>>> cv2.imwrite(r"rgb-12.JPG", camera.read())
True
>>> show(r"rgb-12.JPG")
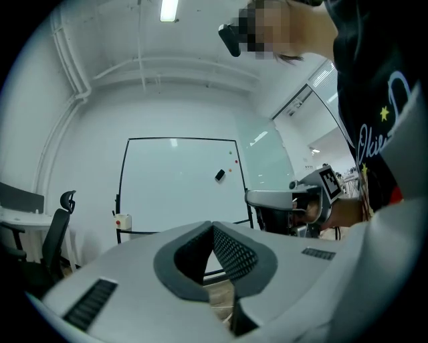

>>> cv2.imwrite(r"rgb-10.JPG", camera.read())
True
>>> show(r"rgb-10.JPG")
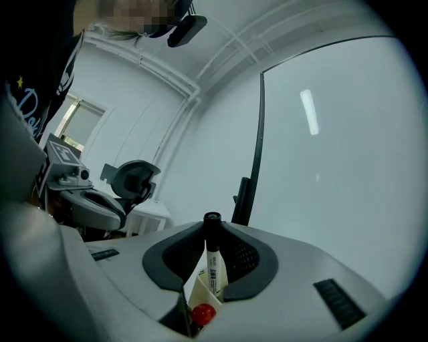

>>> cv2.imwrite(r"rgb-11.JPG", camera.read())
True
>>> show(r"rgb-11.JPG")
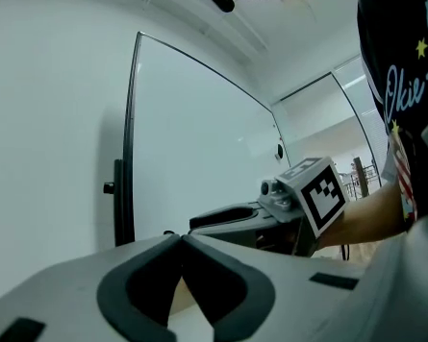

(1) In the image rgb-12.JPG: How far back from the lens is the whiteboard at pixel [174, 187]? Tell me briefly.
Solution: Around 81.0 centimetres.
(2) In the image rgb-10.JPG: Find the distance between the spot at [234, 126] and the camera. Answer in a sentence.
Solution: That's 91.9 centimetres.
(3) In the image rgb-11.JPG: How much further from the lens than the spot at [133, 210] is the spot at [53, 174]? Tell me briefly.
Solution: Roughly 5.8 centimetres.
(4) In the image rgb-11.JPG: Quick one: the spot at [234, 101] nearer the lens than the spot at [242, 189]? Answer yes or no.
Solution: no
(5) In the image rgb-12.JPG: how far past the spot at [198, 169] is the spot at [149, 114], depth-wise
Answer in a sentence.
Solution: Depth difference is 37.1 centimetres.
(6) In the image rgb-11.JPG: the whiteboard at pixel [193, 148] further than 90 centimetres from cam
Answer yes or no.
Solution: no
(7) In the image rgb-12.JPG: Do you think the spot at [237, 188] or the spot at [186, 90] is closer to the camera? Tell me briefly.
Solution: Going with the spot at [237, 188].
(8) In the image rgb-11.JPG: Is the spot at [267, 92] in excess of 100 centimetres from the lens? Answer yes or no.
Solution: yes
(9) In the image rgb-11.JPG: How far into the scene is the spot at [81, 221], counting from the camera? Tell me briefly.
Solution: Roughly 35.3 centimetres from the viewpoint.
